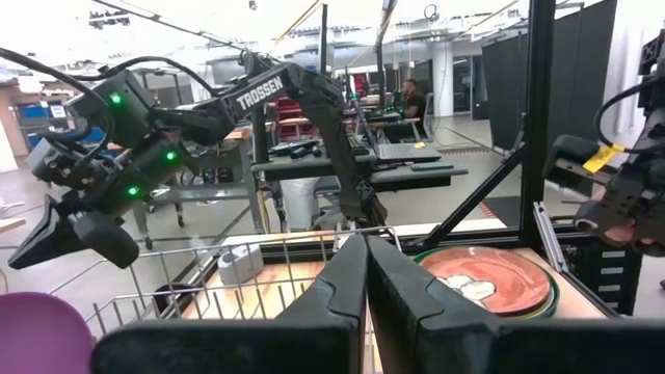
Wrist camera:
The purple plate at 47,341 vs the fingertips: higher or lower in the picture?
lower

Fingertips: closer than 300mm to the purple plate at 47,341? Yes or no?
no

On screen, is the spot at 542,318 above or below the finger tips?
below

